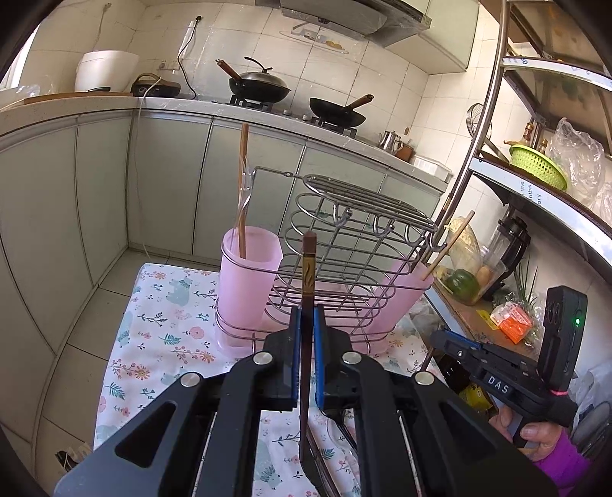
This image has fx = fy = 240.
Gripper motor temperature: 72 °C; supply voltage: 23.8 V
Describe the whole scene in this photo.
This is a kitchen with pale cabinets, a tiled wall and a stove on the back counter. In the middle, a metal wire rack with pink cups stands on a floral cloth, and a black gripper reaches in from the bottom with a thin brown stick upright at its tips. On the right, a hand holds another black gripper device in front of metal shelves with a green basket and plastic bags.
The dark chopstick near 308,275 to the floral cloth near 160,324, how far in inches? Return JSON.
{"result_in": 11}
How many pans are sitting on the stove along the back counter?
There are two pans on the stove.
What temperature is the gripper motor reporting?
The gripper motor is reporting 72 °C.
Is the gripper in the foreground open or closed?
Closed, or nearly so
